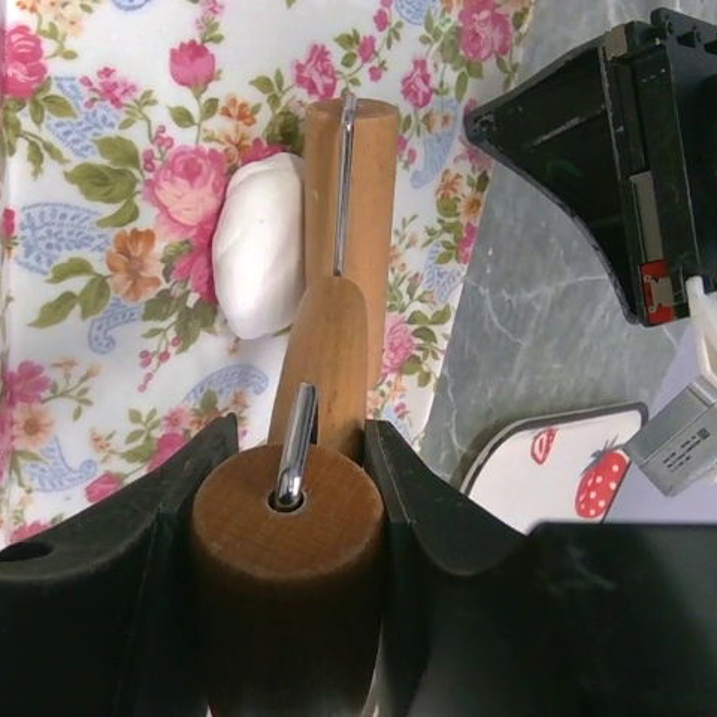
<question>Compared with the rolling pin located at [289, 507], does the dough need the focus ring turned more toward infinity?</question>
<answer>yes</answer>
<question>If someone said the rolling pin is farther from the camera than the dough, would they be wrong or right?</question>
<answer>wrong</answer>
<question>If each object's y is its pixel distance from the top edge of the image, which is nearer zero, the rolling pin or the dough?</question>
<answer>the dough</answer>
